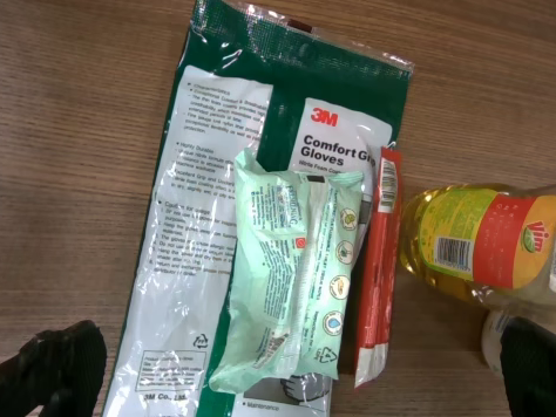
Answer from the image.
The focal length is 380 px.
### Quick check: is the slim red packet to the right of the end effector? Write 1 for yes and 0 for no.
1

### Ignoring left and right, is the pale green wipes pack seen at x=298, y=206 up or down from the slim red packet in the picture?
up

